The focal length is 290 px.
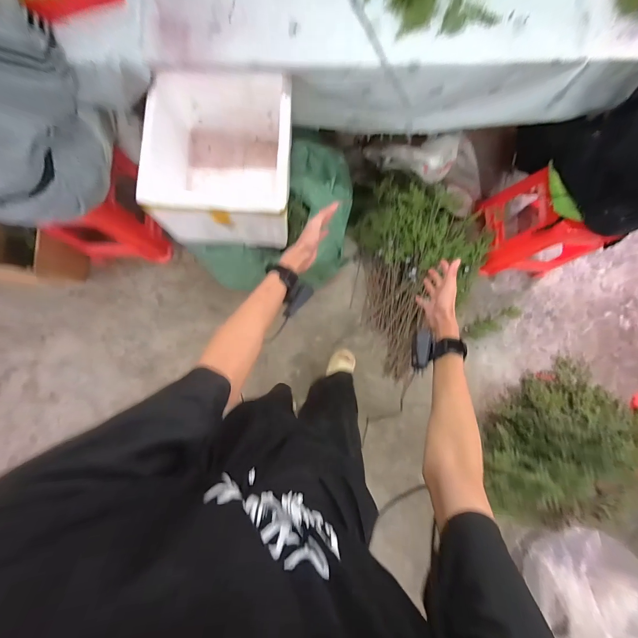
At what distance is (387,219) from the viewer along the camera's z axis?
4.224 ft

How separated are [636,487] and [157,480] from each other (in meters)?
2.133

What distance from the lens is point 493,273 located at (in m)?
1.446

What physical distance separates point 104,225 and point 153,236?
18.4cm

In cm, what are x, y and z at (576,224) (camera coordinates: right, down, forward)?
(89.8, -33.0, 102.0)

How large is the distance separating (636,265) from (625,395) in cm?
67.6

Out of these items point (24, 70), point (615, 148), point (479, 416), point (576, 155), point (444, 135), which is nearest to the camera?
point (24, 70)

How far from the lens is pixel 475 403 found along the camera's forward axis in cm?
144.8

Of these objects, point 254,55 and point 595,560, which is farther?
point 595,560

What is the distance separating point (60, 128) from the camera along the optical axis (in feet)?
2.571

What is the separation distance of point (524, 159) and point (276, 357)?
151.8cm

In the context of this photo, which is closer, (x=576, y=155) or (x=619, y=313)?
(x=576, y=155)

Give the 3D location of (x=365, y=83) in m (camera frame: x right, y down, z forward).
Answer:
(0.137, -0.687, 0.851)

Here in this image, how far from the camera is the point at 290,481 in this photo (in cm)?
46.8

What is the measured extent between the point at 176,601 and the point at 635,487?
2.126 metres

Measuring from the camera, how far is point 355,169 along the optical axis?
146.9cm

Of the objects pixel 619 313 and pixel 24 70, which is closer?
pixel 24 70

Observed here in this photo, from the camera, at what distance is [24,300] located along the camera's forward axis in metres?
1.233

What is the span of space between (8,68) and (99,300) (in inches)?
38.70

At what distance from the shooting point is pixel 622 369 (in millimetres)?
1445

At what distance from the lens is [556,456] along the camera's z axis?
1.138m

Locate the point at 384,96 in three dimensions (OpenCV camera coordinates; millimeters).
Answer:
(198, -676, 888)

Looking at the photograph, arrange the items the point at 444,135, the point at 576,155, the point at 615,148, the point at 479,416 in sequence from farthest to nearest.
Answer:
the point at 479,416 → the point at 444,135 → the point at 576,155 → the point at 615,148
